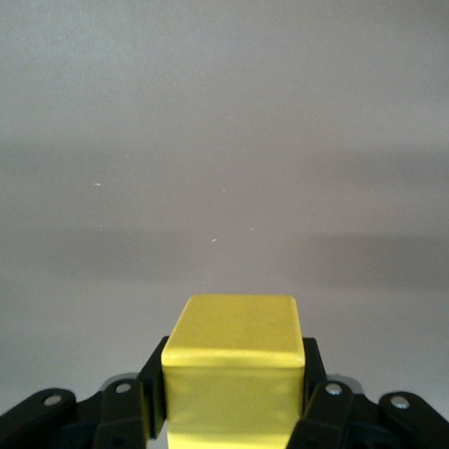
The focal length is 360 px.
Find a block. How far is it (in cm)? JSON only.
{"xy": [234, 346], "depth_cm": 12.7}
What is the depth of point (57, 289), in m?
0.390
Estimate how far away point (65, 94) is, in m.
0.316
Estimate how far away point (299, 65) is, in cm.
30.1
